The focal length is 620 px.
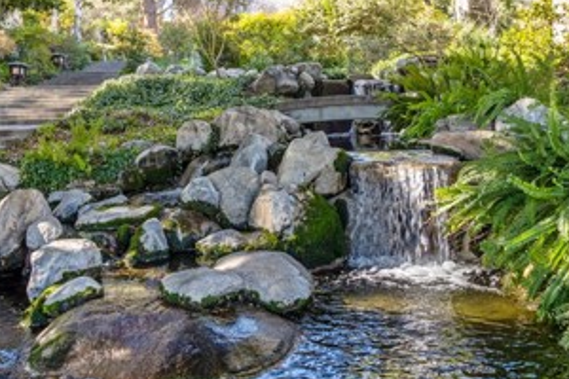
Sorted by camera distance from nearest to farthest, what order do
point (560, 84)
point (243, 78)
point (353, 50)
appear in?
1. point (560, 84)
2. point (243, 78)
3. point (353, 50)

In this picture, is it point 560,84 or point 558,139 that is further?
point 560,84

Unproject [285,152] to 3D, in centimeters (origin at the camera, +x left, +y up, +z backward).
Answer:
(-3, 43, -709)

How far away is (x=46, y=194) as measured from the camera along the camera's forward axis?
25.3 ft

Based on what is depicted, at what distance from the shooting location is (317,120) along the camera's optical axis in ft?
34.3

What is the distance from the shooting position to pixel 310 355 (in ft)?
13.3

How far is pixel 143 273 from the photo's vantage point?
18.9 feet

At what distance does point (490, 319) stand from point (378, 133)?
5.99 m

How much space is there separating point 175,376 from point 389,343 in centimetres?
135

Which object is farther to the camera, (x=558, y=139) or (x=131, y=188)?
(x=131, y=188)

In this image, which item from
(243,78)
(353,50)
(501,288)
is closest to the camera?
(501,288)

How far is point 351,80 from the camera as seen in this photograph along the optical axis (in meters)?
11.9

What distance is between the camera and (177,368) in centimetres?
382

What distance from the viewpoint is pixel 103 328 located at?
4.17 metres

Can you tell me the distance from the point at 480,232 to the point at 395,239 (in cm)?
95

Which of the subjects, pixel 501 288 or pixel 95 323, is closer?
pixel 95 323

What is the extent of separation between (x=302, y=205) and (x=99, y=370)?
2881 mm

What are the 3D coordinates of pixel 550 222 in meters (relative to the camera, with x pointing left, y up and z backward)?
(-1.71, -0.21, -3.87)

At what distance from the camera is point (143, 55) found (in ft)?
64.5

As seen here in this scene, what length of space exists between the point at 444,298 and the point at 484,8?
12.6m

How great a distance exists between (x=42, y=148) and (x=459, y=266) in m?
5.33

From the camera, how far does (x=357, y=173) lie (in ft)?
21.6

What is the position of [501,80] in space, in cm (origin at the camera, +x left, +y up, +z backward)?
(-278, 139, -759)
